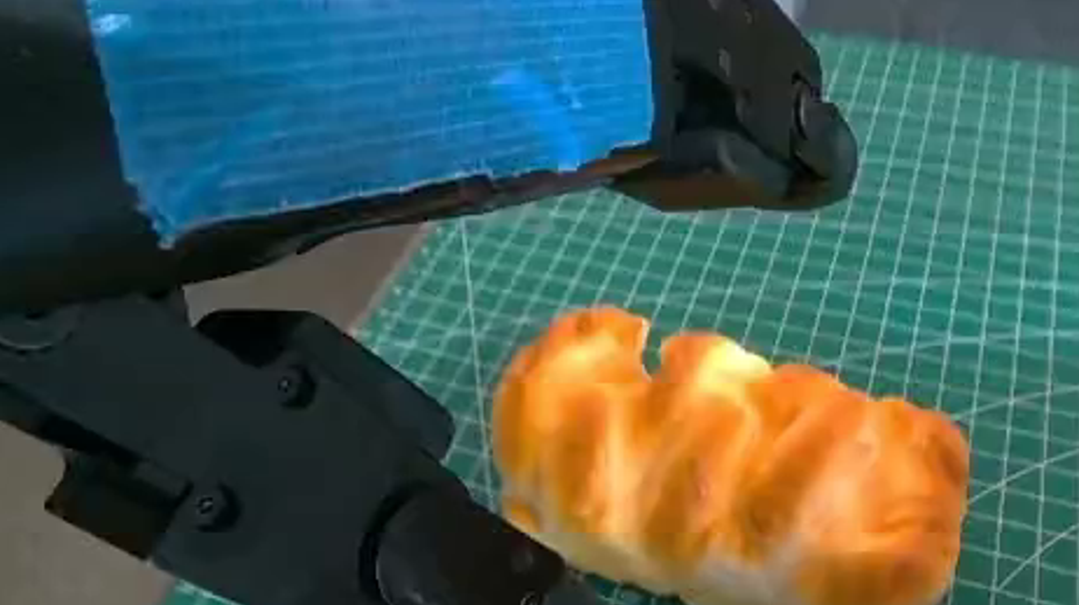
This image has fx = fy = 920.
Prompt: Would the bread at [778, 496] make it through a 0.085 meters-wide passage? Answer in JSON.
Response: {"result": true}

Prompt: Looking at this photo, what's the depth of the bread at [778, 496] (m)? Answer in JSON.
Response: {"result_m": 0.190}

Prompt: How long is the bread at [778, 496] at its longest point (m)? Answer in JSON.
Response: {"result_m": 0.106}

